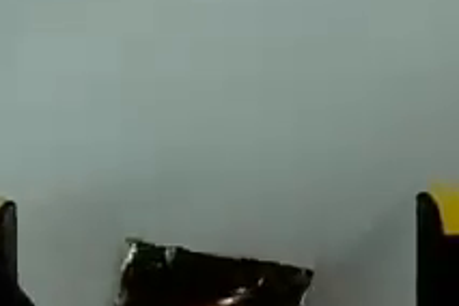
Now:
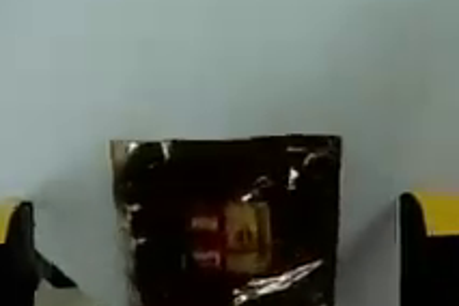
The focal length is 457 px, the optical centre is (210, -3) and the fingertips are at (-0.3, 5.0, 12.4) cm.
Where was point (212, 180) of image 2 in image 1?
[200, 283]
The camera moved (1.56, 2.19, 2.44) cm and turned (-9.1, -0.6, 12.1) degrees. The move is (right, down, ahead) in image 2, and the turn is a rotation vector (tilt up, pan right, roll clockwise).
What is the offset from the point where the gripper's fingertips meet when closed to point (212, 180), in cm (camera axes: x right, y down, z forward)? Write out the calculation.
Same point in image 1: (200, 283)
Lens distortion: too large to triangulate
Depth ~ 12.2 cm
Right of the camera ~ 0.1 cm
Down from the camera ~ 5.2 cm
Offset = (right, down, depth) - fingertips = (0.1, 5.2, 12.2) - (-0.3, 5.0, 12.4) = (0.4, 0.2, -0.2) cm
Is that point where the fingertips would close? yes
